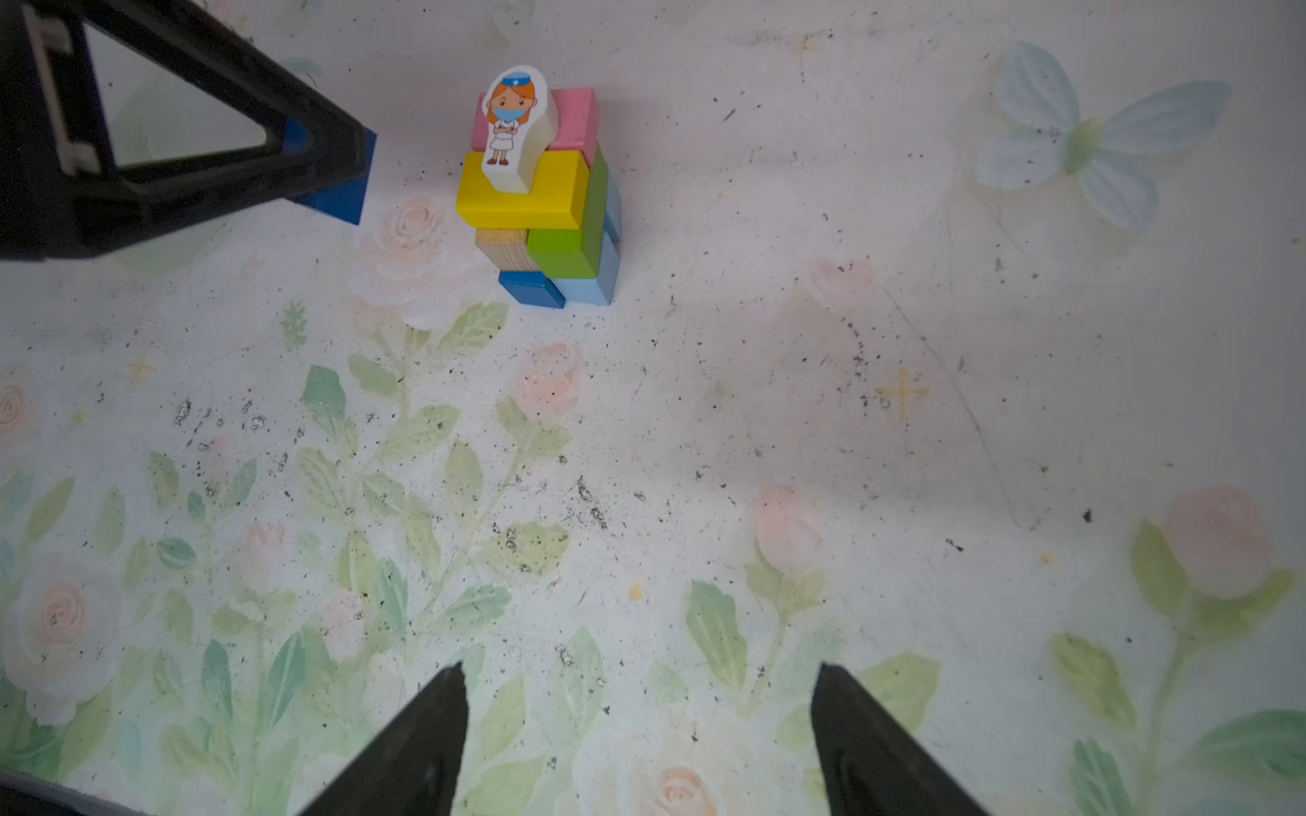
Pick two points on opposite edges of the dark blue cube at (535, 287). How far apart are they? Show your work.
Real size ≈ 3.4 cm
Opposite edges: (500, 283), (558, 291)
Apparent size = √((558 - 500)² + (291 - 283)²) = 59 px
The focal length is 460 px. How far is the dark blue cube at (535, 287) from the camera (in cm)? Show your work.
Distance = focal length · real size / apparent size = 460 · 3.4 / 59 = 26.5 cm
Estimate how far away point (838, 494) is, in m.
0.24
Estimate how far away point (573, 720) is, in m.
0.25
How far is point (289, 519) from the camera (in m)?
0.30
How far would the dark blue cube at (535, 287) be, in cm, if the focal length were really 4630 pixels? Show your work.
Distance = focal length · real size / apparent size = 4630 · 3.4 / 59 = 266.8 cm
